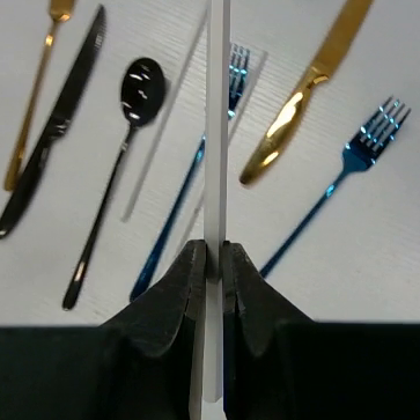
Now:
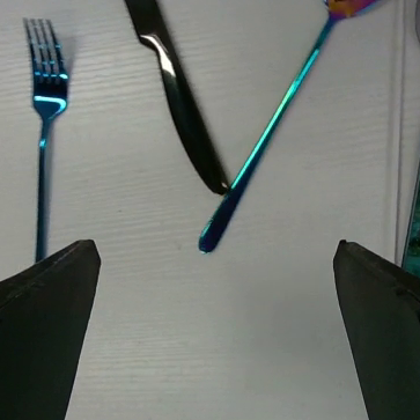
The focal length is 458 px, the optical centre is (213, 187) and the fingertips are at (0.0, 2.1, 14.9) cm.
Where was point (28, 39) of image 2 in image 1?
[379, 107]
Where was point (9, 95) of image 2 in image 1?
[327, 132]
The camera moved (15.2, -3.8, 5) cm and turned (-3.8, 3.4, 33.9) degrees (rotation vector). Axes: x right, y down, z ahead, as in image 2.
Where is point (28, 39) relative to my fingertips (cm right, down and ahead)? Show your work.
In image 1: (379, 107)
Lens distortion: small
Corrected for the turn = (379, 107) rotated by (3.8, -3.4, -33.9) degrees = (272, 6)
Disparity in x = 272 − 28 = 244 px
Pixels from centre = 272 − 213 = 59 px
Depth = (focal length × move right − pixels from centre × move ahead) ÷ disparity = (458 × 15.2 − 59 × 5) ÷ 244 = (6961.6 − 295) ÷ 244 = 6666.6 ÷ 244 = 27.3 cm
Right of the camera ≈ -11.2 cm
Down from the camera ≈ -8.9 cm
Offset = (right, down, depth) − fingertips = (-11.2, -8.9, 27.3) − (0.0, 2.1, 14.9) = (-11.2, -11.0, 12.4) cm
Between the fingers? no
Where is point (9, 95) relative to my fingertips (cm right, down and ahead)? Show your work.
In image 1: (327, 132)
Lens distortion: small
Corrected for the turn = (327, 132) rotated by (3.8, -3.4, -33.9) degrees = (243, 56)
Disparity in x = 243 − 9 = 234 px
Pixels from centre = 243 − 213 = 30 px
Depth = (focal length × move right − pixels from centre × move ahead) ÷ disparity = (458 × 15.2 − 30 × 5) ÷ 234 = (6961.6 − 150) ÷ 234 = 6811.6 ÷ 234 = 29.1 cm
Right of the camera = (x − centre x) × depth ÷ focal length = (9 − 213) × 29.1 ÷ 458 = -13.0 cm
Down from the camera = (y − centre y) × depth ÷ focal length = (95 − 187) × 29.1 ÷ 458 = -5.8 cm
Offset = (right, down, depth) − fingertips = (-13.0, -5.8, 29.1) − (0.0, 2.1, 14.9) = (-13.0, -7.9, 14.2) cm
Between the fingers? no
